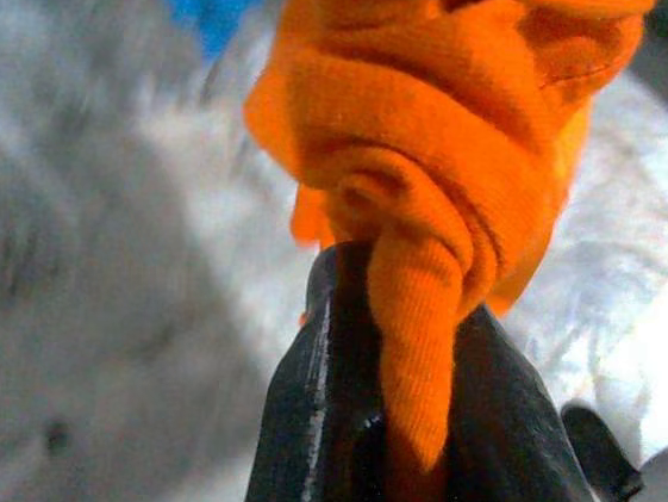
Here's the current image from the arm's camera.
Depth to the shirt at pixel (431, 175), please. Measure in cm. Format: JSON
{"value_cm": 5.8}
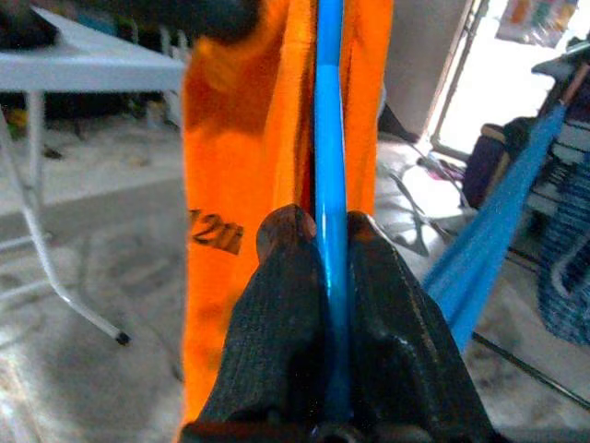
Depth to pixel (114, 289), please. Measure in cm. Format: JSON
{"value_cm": 110.3}
